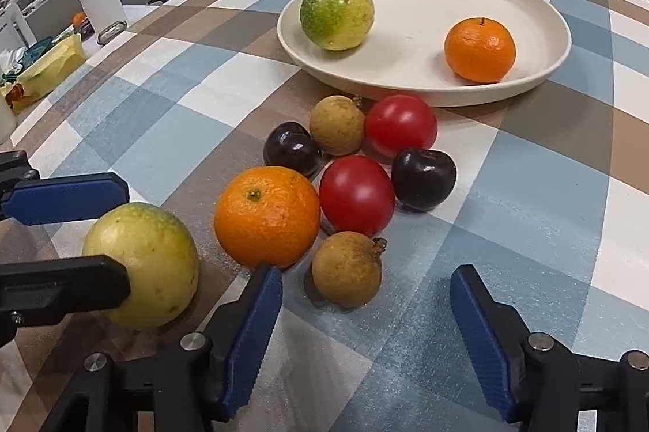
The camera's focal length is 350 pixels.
> If someone pokes the right side of the small orange at x=480, y=50 from the camera's perspective, does it slide closer or farther with respect to the green citrus?
Options: farther | closer
closer
> To tow the cream plate at x=538, y=19 closer to the centre of the photo, which side of it should the rope be tied to, right or left?
Options: left | right
left
> In a Cartesian frame with y pointing up over the image, would subtracting the y of the brown longan from the y of the green citrus give a negative or positive number?
Options: positive | negative
positive
> Panning which way, left or right, would bring the small orange at x=480, y=50 through the centre of the view before it exits?
Options: right | left
right
> Compared with the brown longan, is the green citrus the object that calls for a narrower grip from the robot hand?
Options: yes | no
no
> If someone claimed the brown longan is larger than the green citrus, would they be in error?
Options: no | yes
yes
